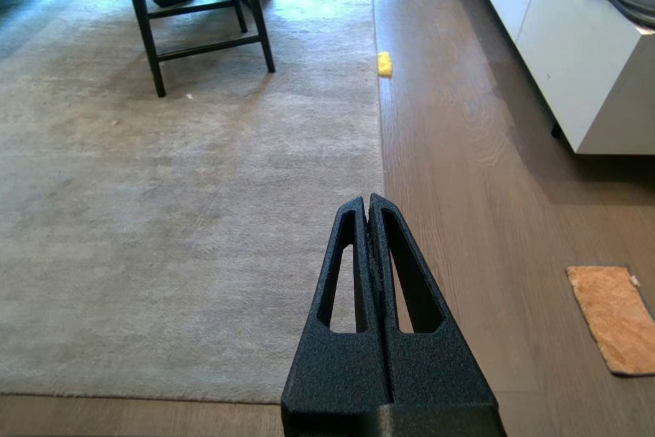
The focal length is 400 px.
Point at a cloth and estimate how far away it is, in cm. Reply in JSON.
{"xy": [621, 319], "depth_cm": 81.9}
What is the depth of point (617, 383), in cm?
74.3
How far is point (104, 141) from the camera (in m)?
1.226
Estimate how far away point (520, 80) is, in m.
1.431
